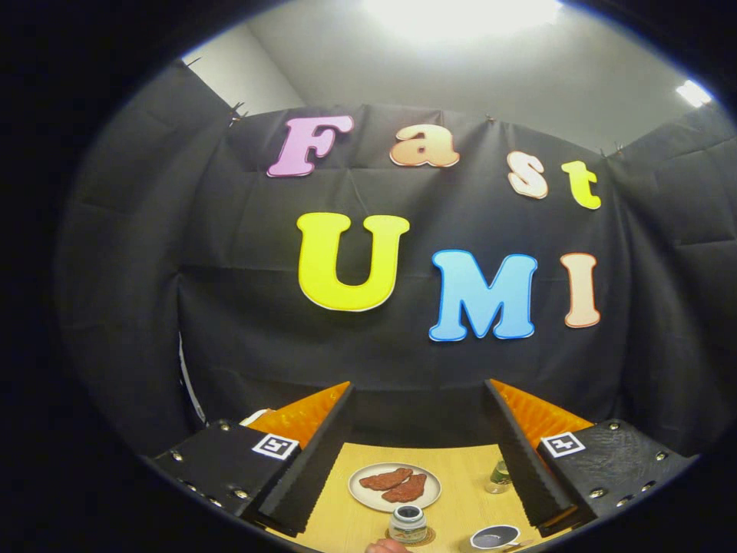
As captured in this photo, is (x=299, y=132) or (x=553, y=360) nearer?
(x=553, y=360)

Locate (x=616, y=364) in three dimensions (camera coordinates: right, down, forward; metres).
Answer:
(0.975, 0.414, 0.581)

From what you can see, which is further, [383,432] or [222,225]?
[222,225]

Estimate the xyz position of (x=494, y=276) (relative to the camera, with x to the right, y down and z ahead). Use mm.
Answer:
(375, -4, 687)

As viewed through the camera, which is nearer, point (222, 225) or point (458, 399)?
point (458, 399)

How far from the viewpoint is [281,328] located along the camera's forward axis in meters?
0.694

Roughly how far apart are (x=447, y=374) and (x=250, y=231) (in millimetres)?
778

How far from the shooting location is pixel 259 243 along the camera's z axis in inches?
28.47

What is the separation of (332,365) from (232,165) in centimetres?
88.8

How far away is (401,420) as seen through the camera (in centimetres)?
63.5

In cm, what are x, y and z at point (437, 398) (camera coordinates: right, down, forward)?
(18.8, 41.3, 64.1)

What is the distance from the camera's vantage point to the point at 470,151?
764 mm

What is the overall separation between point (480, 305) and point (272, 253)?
25.09 inches

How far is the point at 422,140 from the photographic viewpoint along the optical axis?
0.786m

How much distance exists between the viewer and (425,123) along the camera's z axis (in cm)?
79.8

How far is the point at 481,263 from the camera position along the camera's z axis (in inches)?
27.35

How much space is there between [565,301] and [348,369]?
0.752 meters

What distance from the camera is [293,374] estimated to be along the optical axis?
0.676 metres

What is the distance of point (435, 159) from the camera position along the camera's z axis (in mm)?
768

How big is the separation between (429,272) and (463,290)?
11.6 cm

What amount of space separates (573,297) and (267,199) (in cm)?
110.4
